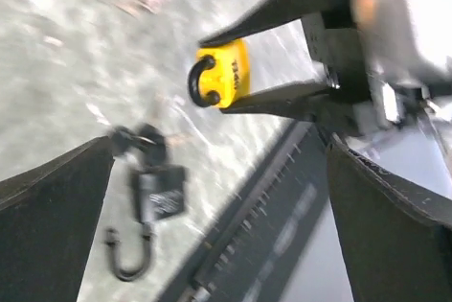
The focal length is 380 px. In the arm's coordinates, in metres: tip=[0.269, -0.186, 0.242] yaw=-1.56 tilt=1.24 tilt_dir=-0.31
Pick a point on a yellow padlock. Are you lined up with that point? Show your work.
Yellow padlock: pixel (218, 78)
Where the gripper would land if it went straight down: (46, 169)
Error right in the picture ≈ 0.067 m
Error up in the picture ≈ 0.062 m
Picture right, in the arm's axes = (cos(yaw), sin(yaw)) = (cos(-1.56), sin(-1.56)) = (0.011, -1.000)
Picture up, in the arm's axes = (-sin(yaw), cos(yaw)) = (1.000, 0.011)
Move = error right × picture right + error up × picture up = 0.067 × (0.011, -1.000) + 0.062 × (1.000, 0.011) = (0.063, -0.066) m
New position = tip + move = (0.269, -0.186) + (0.063, -0.066) = (0.332, -0.252) m
Length of the move = √(0.063² + (-0.066)²) = 0.091 m
Lined up (within 0.02 m)? 0.091 ≥ 0.02, so no
